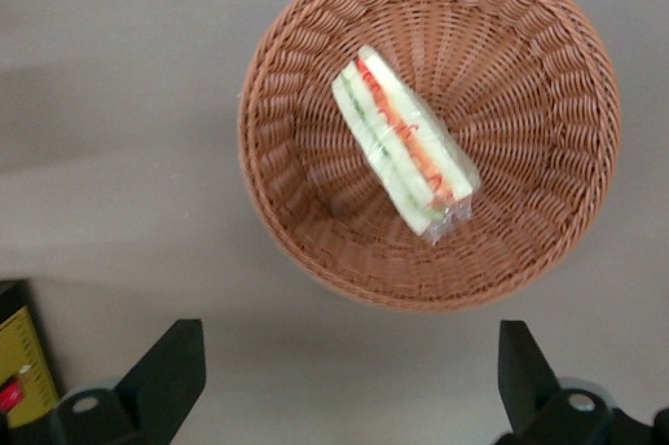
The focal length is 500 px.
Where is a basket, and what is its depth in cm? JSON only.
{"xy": [476, 30], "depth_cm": 39.9}
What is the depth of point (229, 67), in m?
0.423
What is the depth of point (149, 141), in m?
0.442
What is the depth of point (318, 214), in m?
0.441
